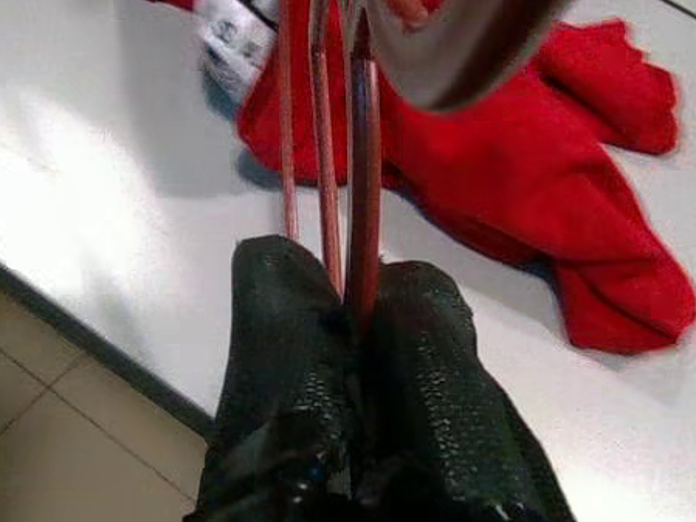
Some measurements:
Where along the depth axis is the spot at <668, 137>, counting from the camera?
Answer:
Around 42.7 cm
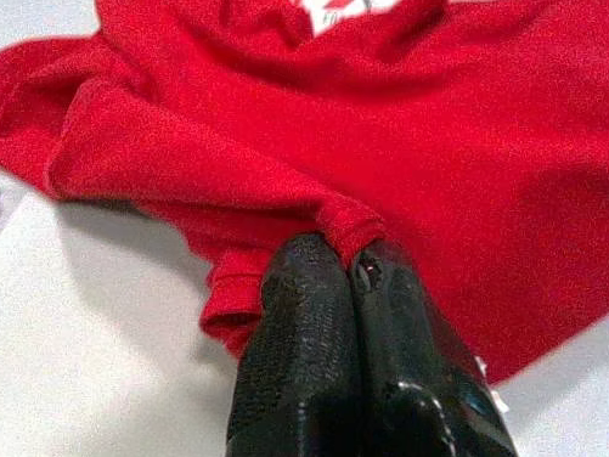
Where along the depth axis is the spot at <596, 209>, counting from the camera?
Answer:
Around 12.5 cm
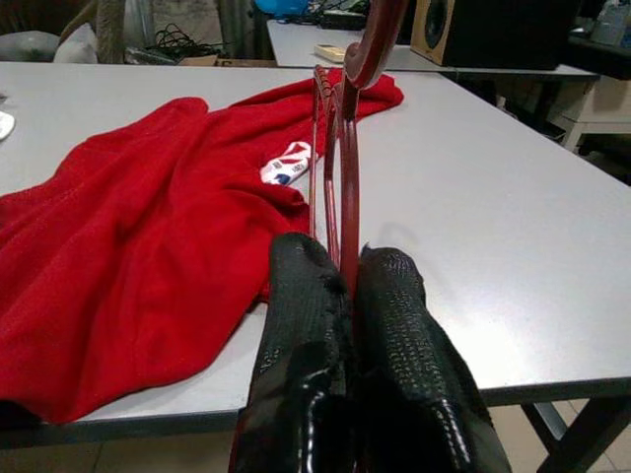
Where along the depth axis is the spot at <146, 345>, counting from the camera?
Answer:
Around 19.6 cm
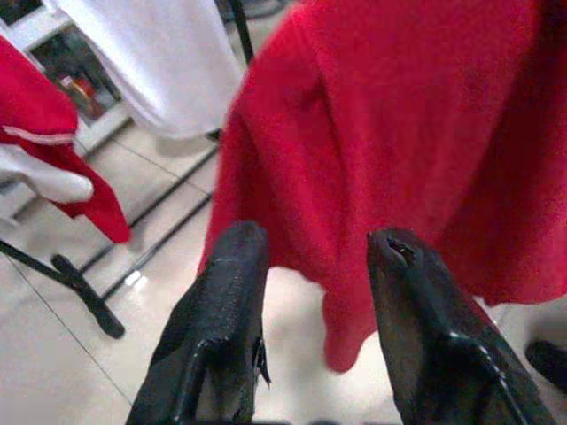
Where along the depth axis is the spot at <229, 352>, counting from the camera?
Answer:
Around 6.0 cm
